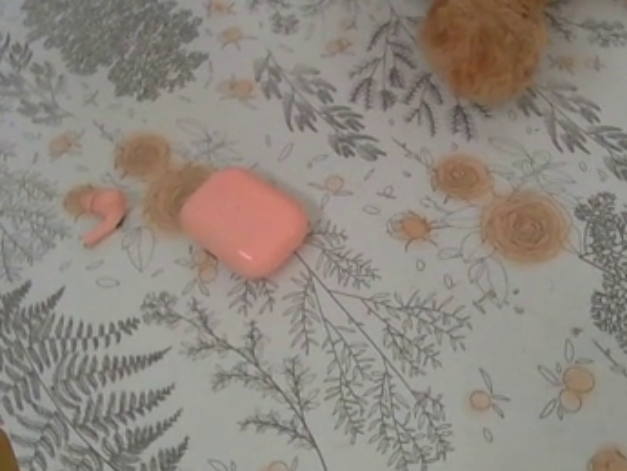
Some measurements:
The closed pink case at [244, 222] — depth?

The depth is 34.1 centimeters.

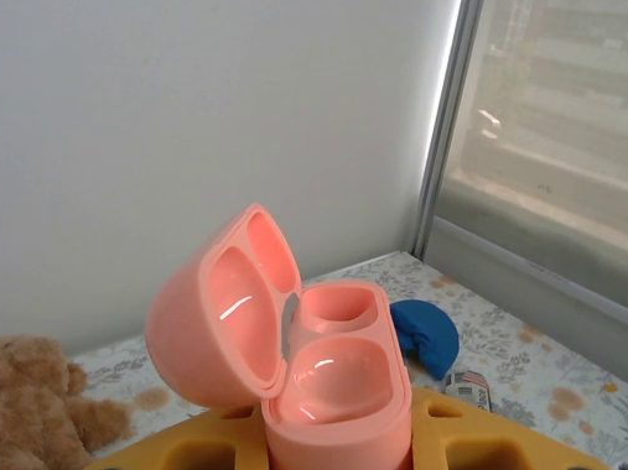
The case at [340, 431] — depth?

The depth is 6.2 centimeters.

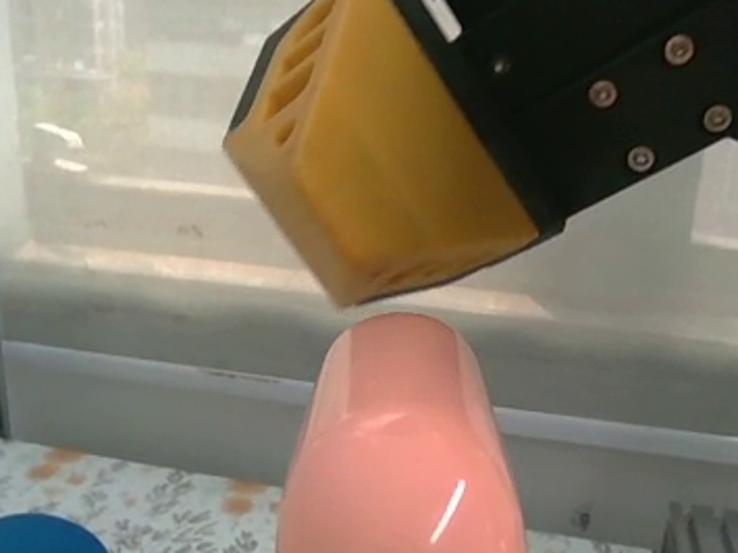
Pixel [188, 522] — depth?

The depth is 71.6 centimeters.

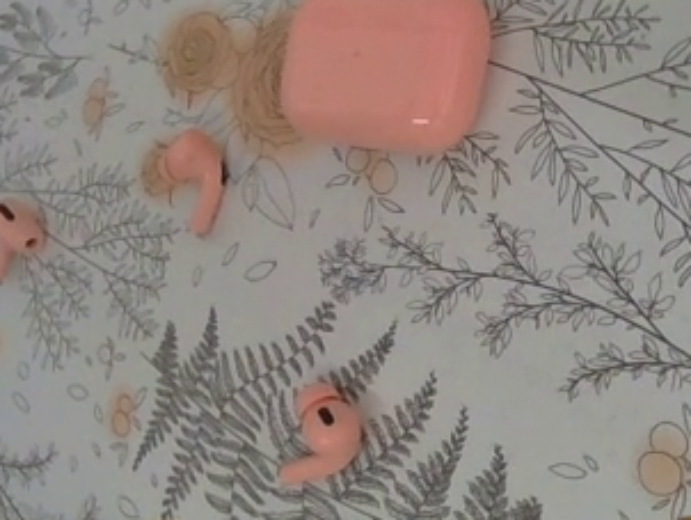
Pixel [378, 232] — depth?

The depth is 24.7 centimeters.

